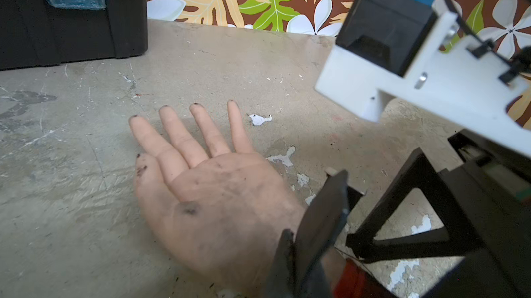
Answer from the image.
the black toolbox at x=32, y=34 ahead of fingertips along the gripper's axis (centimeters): 18.1
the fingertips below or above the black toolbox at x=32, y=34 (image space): below
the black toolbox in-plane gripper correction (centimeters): 27.6 to the left, 5.4 up
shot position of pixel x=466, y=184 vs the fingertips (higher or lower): higher
